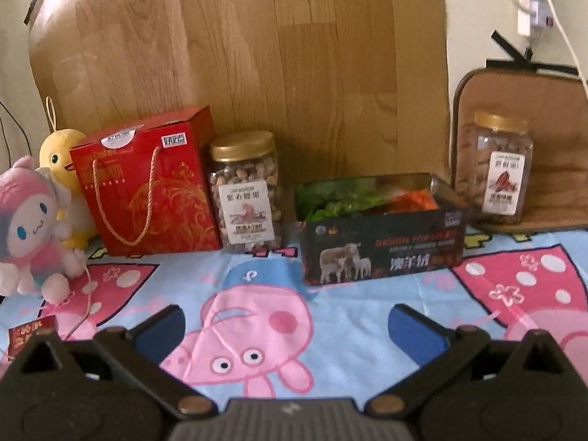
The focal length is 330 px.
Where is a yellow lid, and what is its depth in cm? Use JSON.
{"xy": [247, 145], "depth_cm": 38.5}
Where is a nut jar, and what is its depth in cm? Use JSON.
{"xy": [245, 189], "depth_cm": 40.1}
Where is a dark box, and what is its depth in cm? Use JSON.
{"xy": [351, 247], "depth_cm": 34.5}
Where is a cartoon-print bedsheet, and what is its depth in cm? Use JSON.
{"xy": [262, 334], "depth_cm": 31.3}
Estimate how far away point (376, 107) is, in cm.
46.9
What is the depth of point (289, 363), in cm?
28.0
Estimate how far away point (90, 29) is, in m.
0.40
